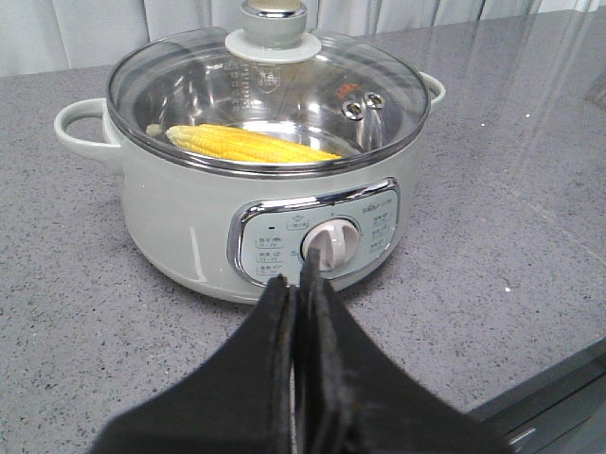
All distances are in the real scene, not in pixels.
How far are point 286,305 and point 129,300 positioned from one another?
0.931ft

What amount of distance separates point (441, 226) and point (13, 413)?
360 millimetres

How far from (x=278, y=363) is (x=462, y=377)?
27.7 cm

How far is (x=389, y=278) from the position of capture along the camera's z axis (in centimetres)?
38.5

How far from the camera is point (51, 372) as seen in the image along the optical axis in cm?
30.8

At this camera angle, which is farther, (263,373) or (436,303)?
(436,303)

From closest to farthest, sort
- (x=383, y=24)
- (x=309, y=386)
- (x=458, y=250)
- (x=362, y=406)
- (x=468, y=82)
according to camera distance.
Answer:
(x=362, y=406) → (x=309, y=386) → (x=458, y=250) → (x=468, y=82) → (x=383, y=24)

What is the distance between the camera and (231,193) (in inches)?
10.74

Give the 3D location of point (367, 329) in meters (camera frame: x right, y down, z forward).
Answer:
(0.048, 0.092, 0.346)

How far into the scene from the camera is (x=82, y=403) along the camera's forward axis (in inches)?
11.52

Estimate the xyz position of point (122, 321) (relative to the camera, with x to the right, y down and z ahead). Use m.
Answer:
(-0.133, 0.084, 0.342)

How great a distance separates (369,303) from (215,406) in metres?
0.312

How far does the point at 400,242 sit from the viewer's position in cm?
41.9

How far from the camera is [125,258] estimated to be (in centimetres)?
39.1

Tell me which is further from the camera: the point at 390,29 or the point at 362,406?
the point at 390,29

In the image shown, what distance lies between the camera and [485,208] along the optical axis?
0.463 metres

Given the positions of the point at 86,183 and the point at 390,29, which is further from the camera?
the point at 390,29

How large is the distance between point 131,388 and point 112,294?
8.5cm

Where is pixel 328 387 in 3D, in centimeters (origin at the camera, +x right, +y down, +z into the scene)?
(0.4, 2.8, 7.2)

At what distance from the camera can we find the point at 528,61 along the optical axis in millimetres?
781

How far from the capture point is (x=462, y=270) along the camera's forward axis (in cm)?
39.6

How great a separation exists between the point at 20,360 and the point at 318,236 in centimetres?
21.8

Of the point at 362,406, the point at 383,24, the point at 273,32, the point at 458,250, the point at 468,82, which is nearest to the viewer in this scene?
the point at 362,406
